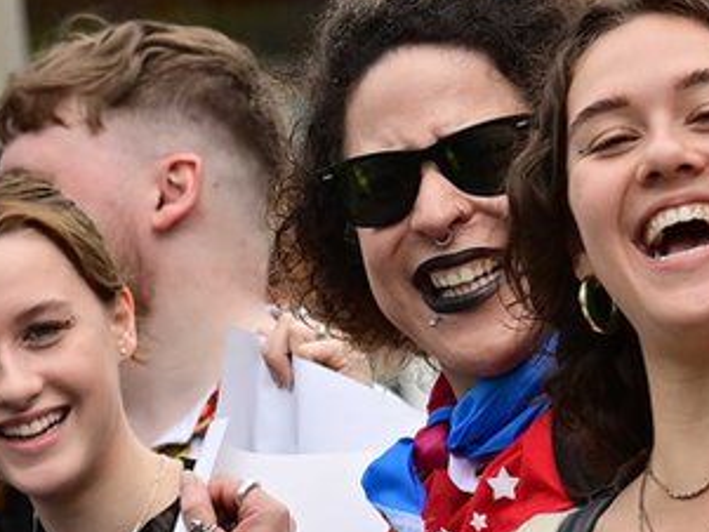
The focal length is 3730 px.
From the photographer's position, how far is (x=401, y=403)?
171 inches

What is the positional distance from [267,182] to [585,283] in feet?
4.94

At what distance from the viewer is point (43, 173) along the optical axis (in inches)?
176

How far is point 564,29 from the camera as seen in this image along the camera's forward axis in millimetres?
3749

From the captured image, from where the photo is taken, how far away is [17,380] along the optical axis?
380 cm

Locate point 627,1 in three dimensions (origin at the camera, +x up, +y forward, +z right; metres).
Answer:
(0.22, 3.07, 0.22)

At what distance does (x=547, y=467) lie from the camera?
3388mm

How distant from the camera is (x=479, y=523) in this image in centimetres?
344

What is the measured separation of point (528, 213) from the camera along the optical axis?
126 inches

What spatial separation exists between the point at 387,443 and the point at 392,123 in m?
0.62

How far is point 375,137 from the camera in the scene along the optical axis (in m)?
3.75

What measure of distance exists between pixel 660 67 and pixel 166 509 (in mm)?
1149

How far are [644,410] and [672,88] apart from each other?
1.23 feet

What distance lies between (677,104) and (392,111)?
84cm

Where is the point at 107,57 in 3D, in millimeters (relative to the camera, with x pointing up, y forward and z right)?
(258, 4615, -306)

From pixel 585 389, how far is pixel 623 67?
0.37 meters

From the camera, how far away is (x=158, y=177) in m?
4.52

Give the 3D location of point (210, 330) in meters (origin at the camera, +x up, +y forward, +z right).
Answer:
(-0.08, 4.50, -0.17)
